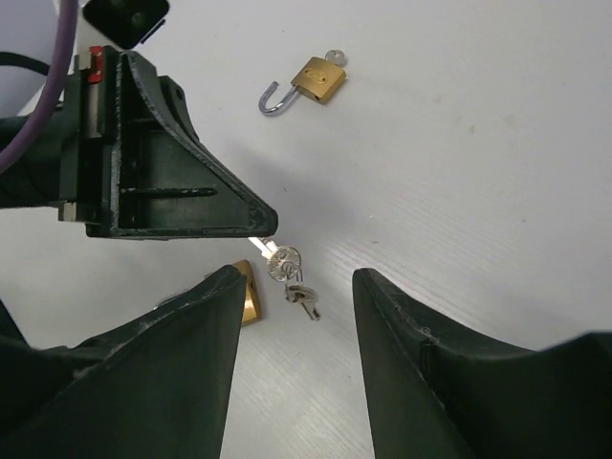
> Along the tool's pointing axis, how far past the tip is the brass padlock at pixel (321, 76)? Use a full sentence.
The fingertips would draw even with the brass padlock at pixel (321, 76) after a forward move of 29.2 cm.
> Which side of the fingers is the key at pixel (283, 260) on, and how far over? Use a full sentence.
With respect to the gripper tips, the lateral displacement of the key at pixel (283, 260) is 0.8 cm left.
> How far left or right should I steer the arm to line up with the brass padlock at pixel (321, 76)? Use a full sentence.
The horizontal offset in the image from the tool tip to the brass padlock at pixel (321, 76) is 2.0 cm right.
> How deep is the key at pixel (283, 260) relative to the fingertips, in the gripper's pointing direction? Use a full sentence.
The key at pixel (283, 260) lies ahead of the gripper tips, along the gripper axis, by 3.2 cm.
